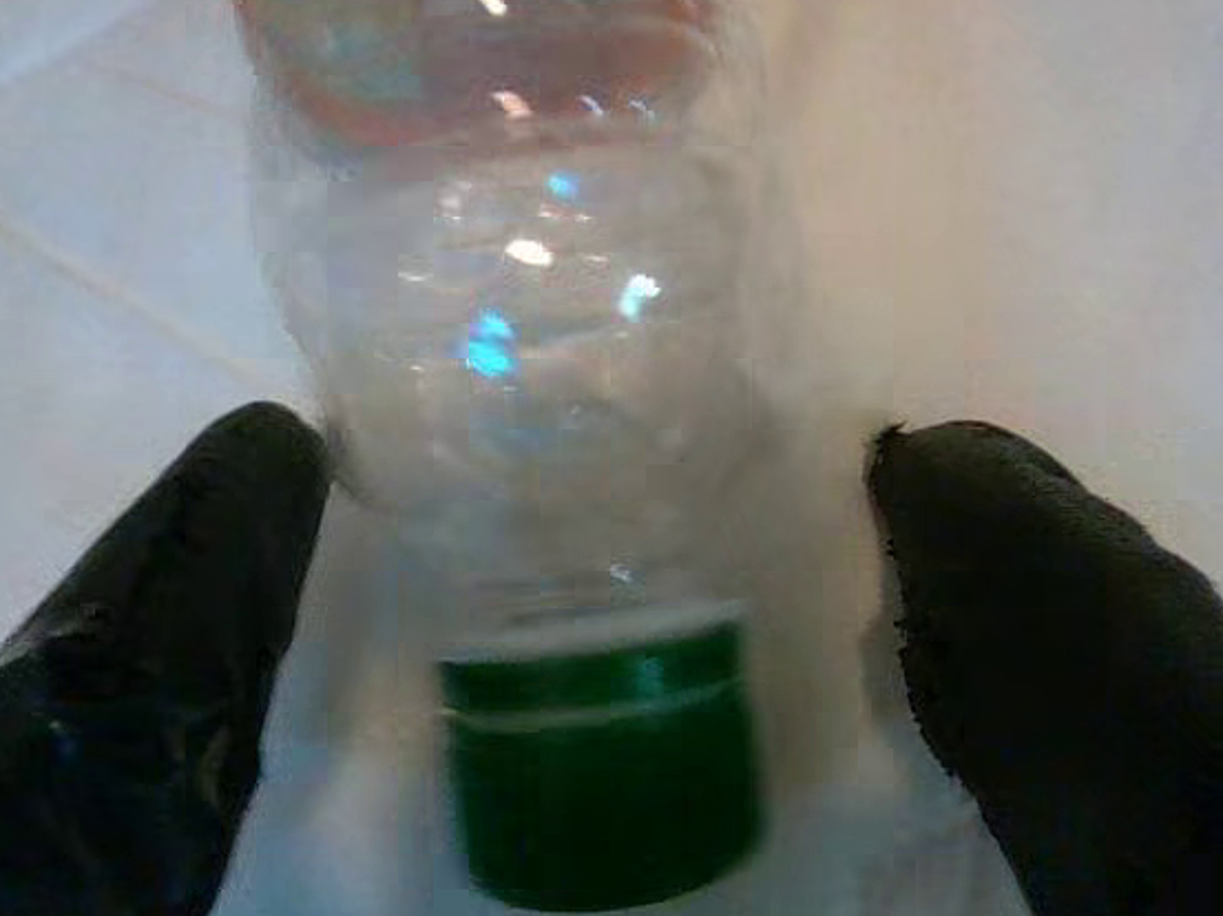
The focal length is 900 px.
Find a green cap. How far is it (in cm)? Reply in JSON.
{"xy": [598, 773], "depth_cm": 8.0}
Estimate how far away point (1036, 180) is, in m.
0.113
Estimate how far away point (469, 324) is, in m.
0.089
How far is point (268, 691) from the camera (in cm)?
7.9
